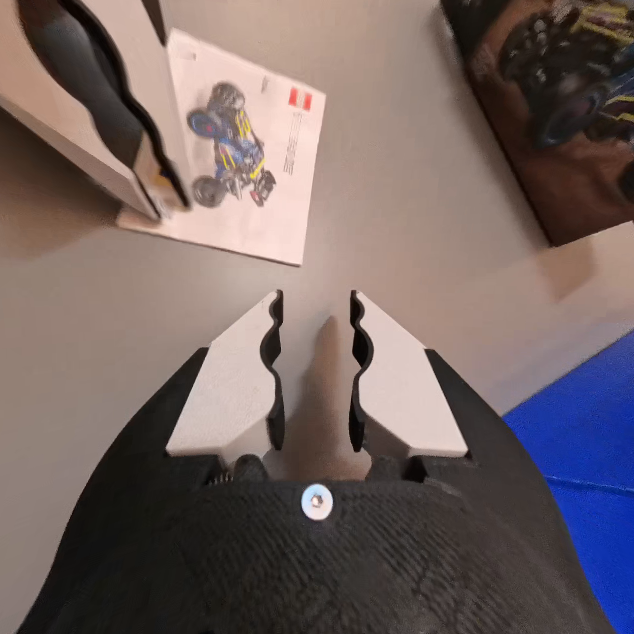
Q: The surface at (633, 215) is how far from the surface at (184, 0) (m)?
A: around 0.349 meters
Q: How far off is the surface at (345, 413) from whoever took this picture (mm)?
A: around 168 millimeters
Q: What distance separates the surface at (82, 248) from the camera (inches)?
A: around 5.5 inches
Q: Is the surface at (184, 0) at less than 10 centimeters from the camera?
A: no
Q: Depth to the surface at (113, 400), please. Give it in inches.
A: around 5.3 inches
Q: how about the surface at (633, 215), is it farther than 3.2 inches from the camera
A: yes
